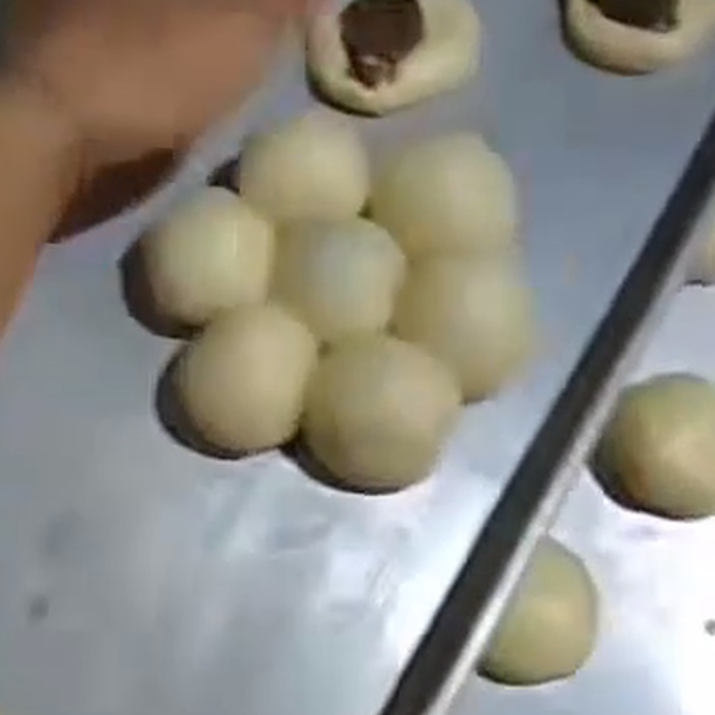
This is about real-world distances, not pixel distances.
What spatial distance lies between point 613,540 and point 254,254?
6.02 inches

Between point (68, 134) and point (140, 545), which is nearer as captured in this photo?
point (68, 134)

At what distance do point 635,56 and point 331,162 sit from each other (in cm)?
11.9

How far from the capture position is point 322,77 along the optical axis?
430mm

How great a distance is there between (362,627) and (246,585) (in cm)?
3.6

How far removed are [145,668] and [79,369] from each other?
9.2cm

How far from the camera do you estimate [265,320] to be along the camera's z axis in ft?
1.24

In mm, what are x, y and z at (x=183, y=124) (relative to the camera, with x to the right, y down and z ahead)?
(-51, -69, 375)

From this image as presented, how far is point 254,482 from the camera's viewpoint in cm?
39.1

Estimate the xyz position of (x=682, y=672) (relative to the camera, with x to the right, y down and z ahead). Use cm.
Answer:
(10.4, 10.0, 42.0)

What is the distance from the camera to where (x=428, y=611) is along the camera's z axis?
0.37 meters

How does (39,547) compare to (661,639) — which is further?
(661,639)

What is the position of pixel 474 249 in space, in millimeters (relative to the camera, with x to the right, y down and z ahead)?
(35, -33, 388)

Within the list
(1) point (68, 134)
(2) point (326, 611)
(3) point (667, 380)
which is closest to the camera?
(1) point (68, 134)

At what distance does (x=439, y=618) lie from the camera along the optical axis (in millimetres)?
367

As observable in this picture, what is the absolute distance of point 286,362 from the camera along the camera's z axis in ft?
1.23

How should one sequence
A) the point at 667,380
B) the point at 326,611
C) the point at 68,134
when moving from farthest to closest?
the point at 667,380 > the point at 326,611 > the point at 68,134

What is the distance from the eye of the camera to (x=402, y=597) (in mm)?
375

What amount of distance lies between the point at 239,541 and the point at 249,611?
0.067ft

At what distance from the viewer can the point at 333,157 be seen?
1.307 ft

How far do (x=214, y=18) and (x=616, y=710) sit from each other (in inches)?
9.97

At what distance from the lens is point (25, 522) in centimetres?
38.3
